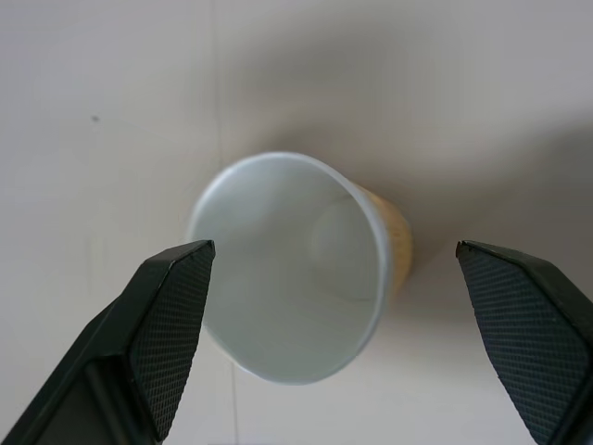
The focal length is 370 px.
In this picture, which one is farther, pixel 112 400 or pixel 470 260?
pixel 470 260

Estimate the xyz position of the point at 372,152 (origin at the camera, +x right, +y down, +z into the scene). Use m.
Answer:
(0.041, -0.038, 0.195)

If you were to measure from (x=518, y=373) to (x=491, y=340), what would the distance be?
0.011 m

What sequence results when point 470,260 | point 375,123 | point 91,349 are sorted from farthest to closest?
1. point 375,123
2. point 470,260
3. point 91,349

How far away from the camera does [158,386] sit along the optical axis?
68 mm

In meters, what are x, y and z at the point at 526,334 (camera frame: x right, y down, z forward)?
(0.047, 0.023, 0.074)

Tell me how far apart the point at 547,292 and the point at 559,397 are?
18 millimetres

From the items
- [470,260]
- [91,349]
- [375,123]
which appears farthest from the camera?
[375,123]

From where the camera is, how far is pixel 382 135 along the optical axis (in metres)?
0.192

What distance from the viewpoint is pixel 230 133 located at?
247 mm

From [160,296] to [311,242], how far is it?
13.4 cm

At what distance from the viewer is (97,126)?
1.050 feet

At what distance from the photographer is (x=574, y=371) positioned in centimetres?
6.1

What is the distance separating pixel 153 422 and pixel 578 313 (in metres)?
0.079

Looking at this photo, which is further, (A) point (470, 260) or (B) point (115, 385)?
(A) point (470, 260)

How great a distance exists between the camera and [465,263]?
10.1 centimetres

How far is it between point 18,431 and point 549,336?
8.8 cm

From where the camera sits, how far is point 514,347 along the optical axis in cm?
7.8

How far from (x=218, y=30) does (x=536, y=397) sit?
26.0 cm

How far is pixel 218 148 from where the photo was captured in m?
0.252

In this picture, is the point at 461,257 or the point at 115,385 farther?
the point at 461,257

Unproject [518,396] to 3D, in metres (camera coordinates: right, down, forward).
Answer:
(0.048, 0.037, 0.078)

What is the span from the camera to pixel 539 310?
0.227 feet
